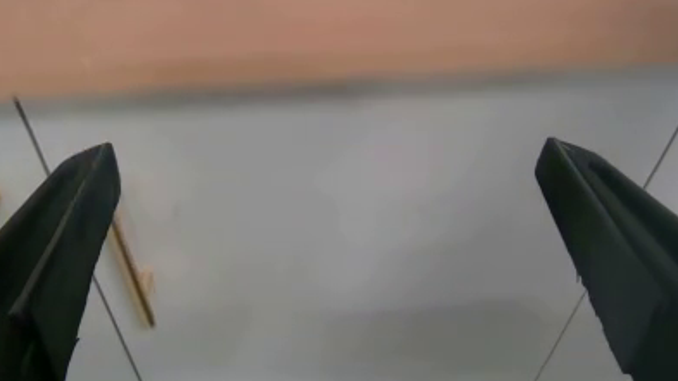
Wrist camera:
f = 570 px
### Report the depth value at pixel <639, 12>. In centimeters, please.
33.6 centimeters.

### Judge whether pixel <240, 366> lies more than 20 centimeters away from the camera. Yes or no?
Yes.

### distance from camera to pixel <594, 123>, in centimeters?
33.8 centimeters.

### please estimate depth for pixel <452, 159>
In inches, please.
13.5 inches.

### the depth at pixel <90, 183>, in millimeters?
106 millimeters.

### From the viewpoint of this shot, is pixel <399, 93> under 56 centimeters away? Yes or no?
Yes.

